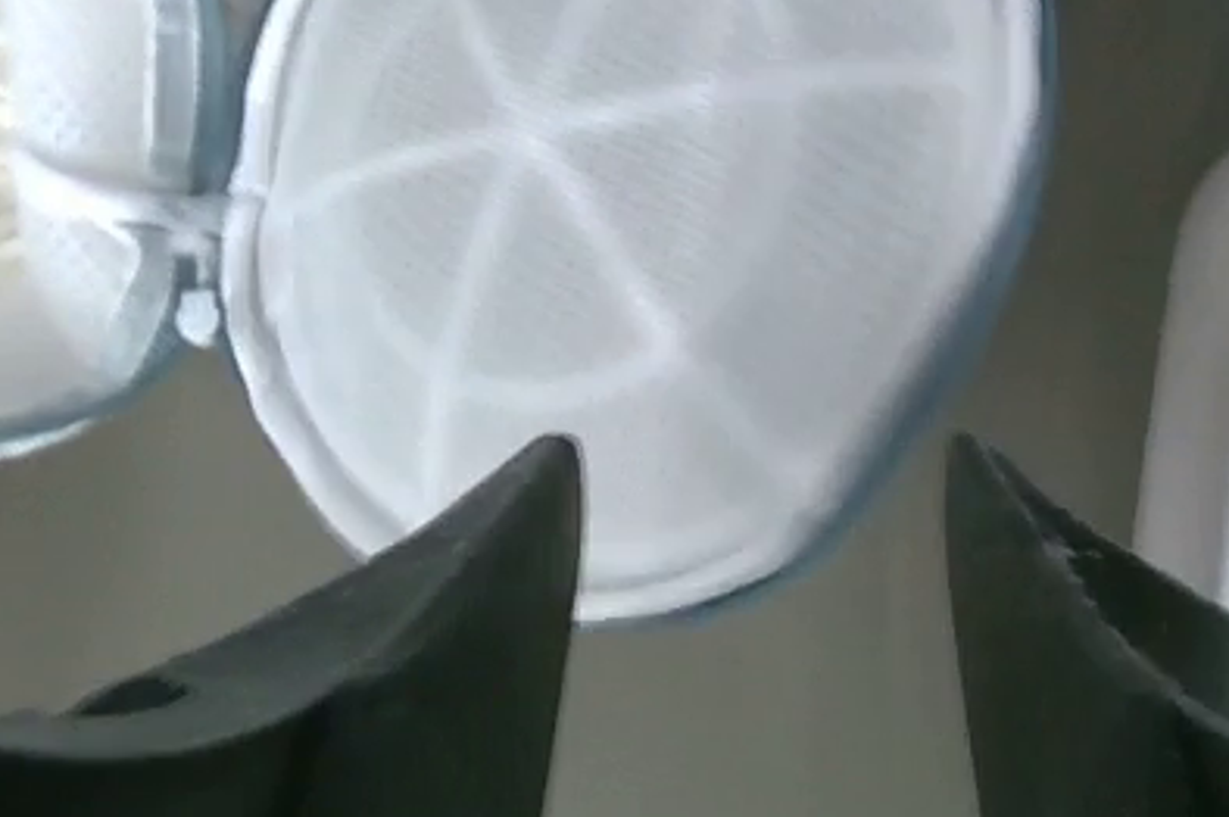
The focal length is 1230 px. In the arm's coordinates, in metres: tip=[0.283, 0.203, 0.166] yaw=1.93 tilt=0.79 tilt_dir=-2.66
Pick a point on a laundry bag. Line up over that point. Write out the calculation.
Laundry bag: pixel (288, 88)
Where the gripper would land: (847, 322)
Offset right in the image ≈ -0.102 m
Offset up in the image ≈ 0.050 m
Image right, in the arm's axes = (cos(yaw), sin(yaw)) = (cos(1.93), sin(1.93)) = (-0.352, 0.936)
Image up, in the arm's axes = (-sin(yaw), cos(yaw)) = (-0.936, -0.352)
Move = offset right * image right + offset up * image up = -0.102 * (-0.352, 0.936) + 0.050 * (-0.936, -0.352) = (-0.011, -0.113) m
New position = tip + move = (0.283, 0.203) + (-0.011, -0.113) = (0.272, 0.090) m
Distance to move = sqrt((-0.011)^2 + (-0.113)^2) = 0.114 m
Lined up to begin with (within 0.02 m)? 0.114 >= 0.02, so no
